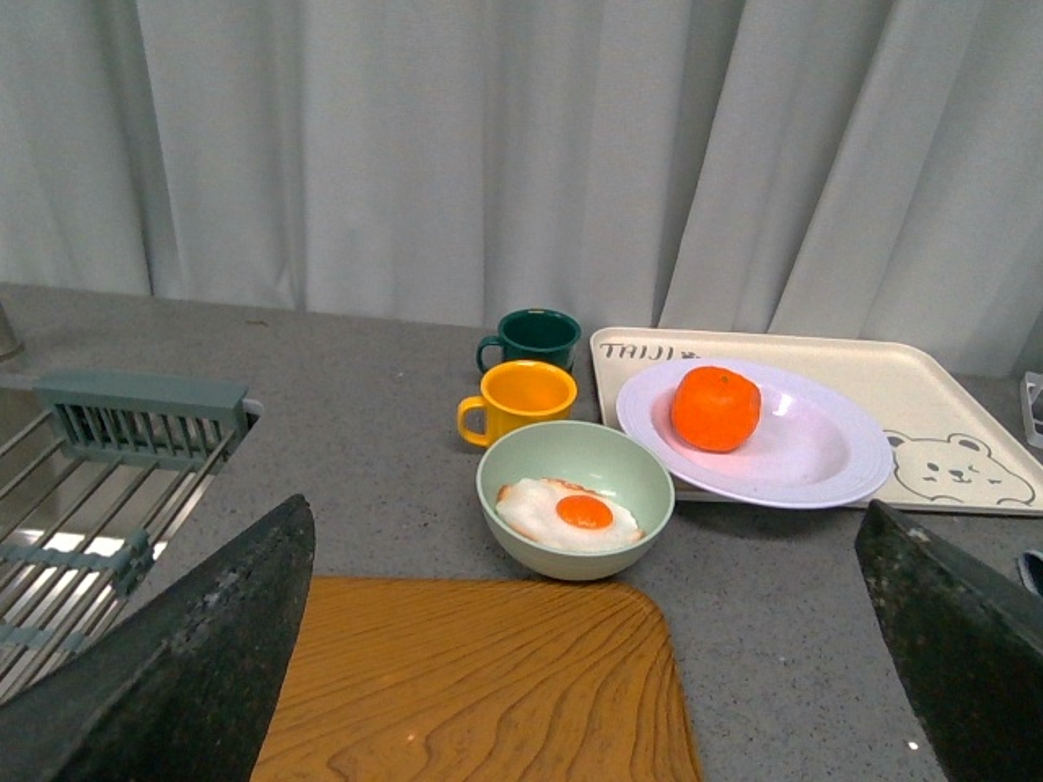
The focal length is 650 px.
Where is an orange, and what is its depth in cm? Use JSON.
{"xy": [714, 411], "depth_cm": 53.6}
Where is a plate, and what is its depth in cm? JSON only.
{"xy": [817, 452], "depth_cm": 57.2}
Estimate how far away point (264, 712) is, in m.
0.085
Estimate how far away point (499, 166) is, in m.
0.650
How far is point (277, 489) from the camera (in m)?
0.504
